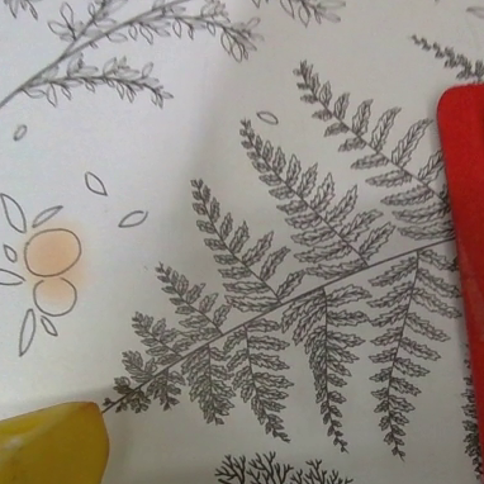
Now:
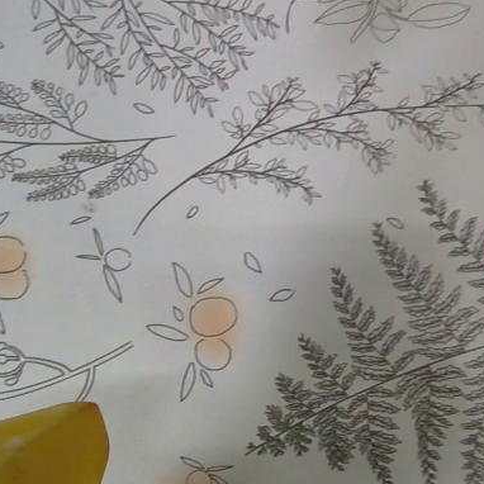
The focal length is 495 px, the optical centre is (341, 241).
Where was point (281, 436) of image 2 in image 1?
[144, 388]
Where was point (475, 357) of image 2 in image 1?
[382, 273]
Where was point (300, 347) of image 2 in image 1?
[160, 279]
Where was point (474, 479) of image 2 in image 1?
[391, 423]
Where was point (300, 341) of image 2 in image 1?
[159, 272]
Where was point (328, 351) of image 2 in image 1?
[194, 281]
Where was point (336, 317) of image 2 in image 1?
[201, 239]
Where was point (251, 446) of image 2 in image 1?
[108, 402]
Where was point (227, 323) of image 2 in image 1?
[69, 259]
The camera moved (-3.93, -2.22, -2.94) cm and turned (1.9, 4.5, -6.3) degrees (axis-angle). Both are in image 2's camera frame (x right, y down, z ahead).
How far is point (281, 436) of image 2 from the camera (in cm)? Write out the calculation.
In image 1: (144, 388)
Lens distortion: small
With the camera's turn undone = (144, 388) rotated by (-1.9, -4.5, 6.3) degrees = (78, 386)
Parallax in x = 78 - 281 = -203 px
Pixels from centre = 78 - 341 = -263 px
Depth = (focal length * move right - pixels from centre * move ahead) / parallax = (495 * (-3.93) - (-263) * (-2.94)) / (-203) = (-1945.35 - 773.22) / (-203) = -2718.57 / (-203) = 13.4 cm
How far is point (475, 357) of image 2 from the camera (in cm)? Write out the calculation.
In image 1: (382, 273)
Lens distortion: small
With the camera's turn undone = (382, 273) rotated by (-1.9, -4.5, 6.3) degrees = (339, 292)
Parallax in x = 339 - 475 = -136 px
Pixels from centre = 339 - 341 = -2 px
Depth = (focal length * move right - pixels from centre * move ahead) / parallax = (495 * (-3.93) - (-2) * (-2.94)) / (-136) = (-1945.35 - 5.88) / (-136) = -1951.23 / (-136) = 14.3 cm
